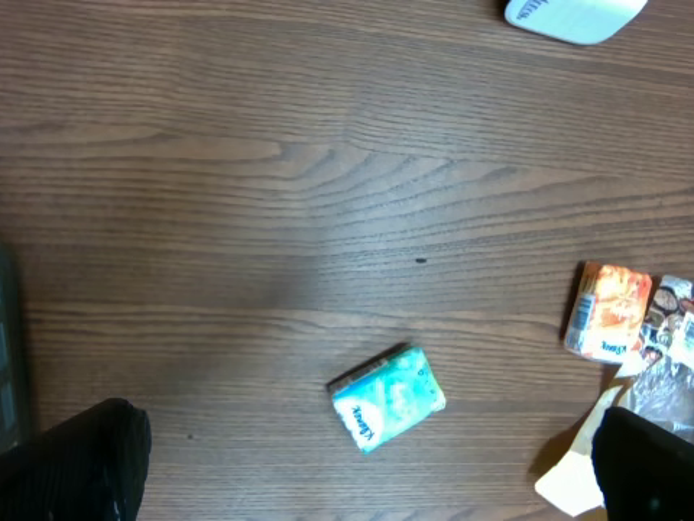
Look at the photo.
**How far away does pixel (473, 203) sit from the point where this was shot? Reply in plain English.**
The distance from the camera to pixel (473, 203) is 371mm.

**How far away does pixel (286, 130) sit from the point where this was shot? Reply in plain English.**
The distance from the camera to pixel (286, 130) is 349mm.

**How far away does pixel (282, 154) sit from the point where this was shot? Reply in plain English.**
The distance from the camera to pixel (282, 154) is 349mm.

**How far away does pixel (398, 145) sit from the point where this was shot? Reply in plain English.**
The distance from the camera to pixel (398, 145) is 360mm.

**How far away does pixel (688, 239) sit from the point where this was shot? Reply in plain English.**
The distance from the camera to pixel (688, 239) is 399mm.

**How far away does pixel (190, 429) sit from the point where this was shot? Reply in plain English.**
The distance from the camera to pixel (190, 429) is 351mm.

